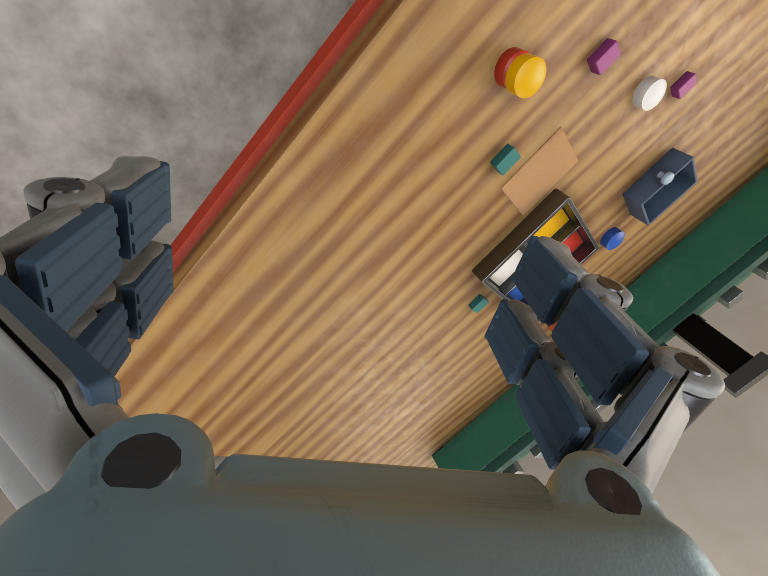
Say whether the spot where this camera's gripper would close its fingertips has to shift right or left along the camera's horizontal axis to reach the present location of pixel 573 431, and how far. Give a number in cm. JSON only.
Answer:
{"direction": "right", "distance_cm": 6.3}

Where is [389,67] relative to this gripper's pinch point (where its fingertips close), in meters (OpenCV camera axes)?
(0.019, -0.290, 0.412)

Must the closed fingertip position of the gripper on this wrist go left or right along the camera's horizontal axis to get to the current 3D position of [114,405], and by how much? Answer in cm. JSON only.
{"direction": "left", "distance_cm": 2.7}

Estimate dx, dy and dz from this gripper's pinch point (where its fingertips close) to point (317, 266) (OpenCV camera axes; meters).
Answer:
(-0.105, -0.029, 0.578)

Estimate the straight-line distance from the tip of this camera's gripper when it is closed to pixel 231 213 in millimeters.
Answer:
518

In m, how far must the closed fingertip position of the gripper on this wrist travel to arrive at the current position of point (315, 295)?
0.631

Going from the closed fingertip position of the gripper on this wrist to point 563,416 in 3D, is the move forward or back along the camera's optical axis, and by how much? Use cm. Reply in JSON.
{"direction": "back", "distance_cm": 3.1}

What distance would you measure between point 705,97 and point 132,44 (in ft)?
4.553

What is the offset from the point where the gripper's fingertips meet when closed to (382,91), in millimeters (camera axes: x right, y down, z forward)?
(9, -265, 429)

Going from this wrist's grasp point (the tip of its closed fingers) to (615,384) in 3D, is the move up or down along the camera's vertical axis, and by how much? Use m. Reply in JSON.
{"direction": "down", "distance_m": 0.033}

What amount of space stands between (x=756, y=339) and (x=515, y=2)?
2.753 meters

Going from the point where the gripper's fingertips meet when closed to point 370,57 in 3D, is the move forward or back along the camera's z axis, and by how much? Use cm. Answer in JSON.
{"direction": "forward", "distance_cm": 39.4}

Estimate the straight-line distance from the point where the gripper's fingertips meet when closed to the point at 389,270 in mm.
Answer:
661

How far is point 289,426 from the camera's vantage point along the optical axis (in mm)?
1004

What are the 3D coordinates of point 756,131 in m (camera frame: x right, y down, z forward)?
(0.941, -0.396, 1.045)

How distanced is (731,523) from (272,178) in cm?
290.7

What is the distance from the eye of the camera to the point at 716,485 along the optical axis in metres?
2.267

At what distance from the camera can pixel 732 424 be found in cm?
231.5

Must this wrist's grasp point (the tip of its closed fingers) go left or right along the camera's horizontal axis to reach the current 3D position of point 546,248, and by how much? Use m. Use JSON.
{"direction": "right", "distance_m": 0.066}

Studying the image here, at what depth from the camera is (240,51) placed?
1.207 meters
